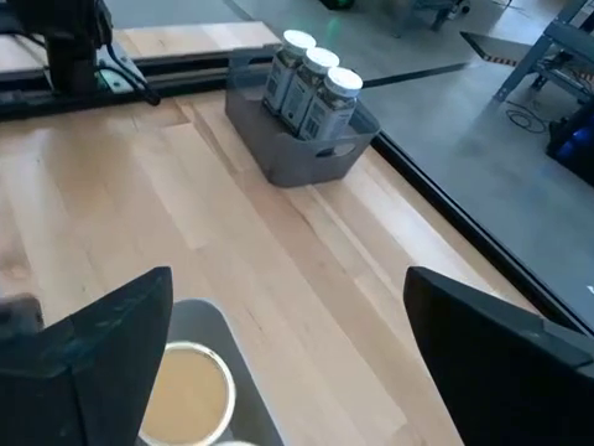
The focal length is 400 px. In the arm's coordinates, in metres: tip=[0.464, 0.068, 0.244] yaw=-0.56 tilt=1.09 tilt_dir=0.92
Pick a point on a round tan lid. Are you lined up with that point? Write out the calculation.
Round tan lid: at (186, 395)
Where the gripper would land, going straight down: (229, 429)
Gap right in the picture ~ -0.024 m
Gap up in the picture ~ 0.016 m
Picture right, in the arm's axes = (cos(yaw), sin(yaw)) = (cos(-0.56), sin(-0.56)) = (0.847, -0.531)
Picture up, in the arm's axes = (-sin(yaw), cos(yaw)) = (0.531, 0.847)
Move = gap right * picture right + gap up * picture up = -0.024 * (0.847, -0.531) + 0.016 * (0.531, 0.847) = (-0.012, 0.026) m
Goal = tip + move = (0.464, 0.068) + (-0.012, 0.026) = (0.452, 0.094) m
Length of the move = sqrt((-0.012)**2 + 0.026**2) = 0.029 m
Lined up (within 0.02 m)? 0.029 >= 0.02, so no
